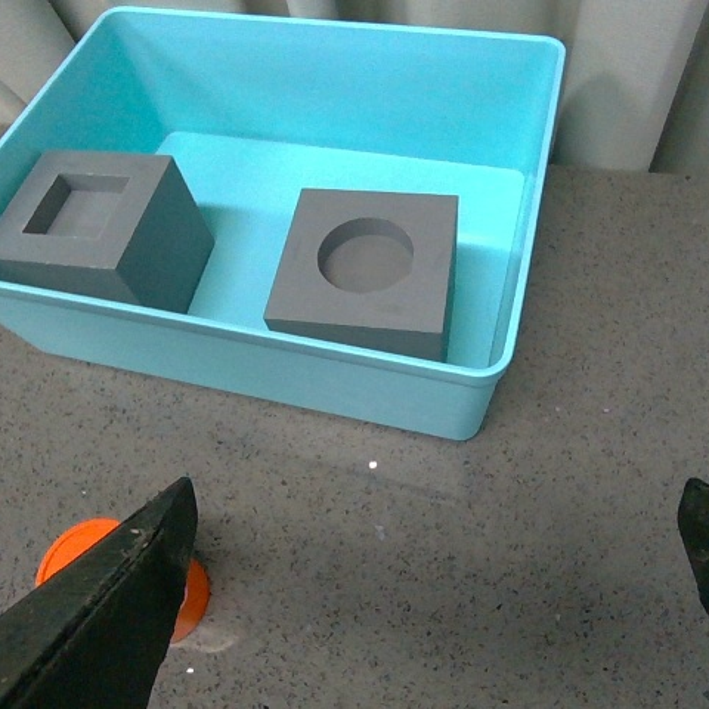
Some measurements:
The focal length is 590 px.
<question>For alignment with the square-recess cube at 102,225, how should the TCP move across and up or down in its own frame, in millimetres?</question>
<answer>left 174 mm, then down 36 mm</answer>
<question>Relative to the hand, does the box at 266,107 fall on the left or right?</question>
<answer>left</answer>
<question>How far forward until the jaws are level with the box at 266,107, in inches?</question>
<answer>around 16.1 in</answer>
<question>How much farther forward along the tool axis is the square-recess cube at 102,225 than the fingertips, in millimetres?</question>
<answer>around 270 mm</answer>
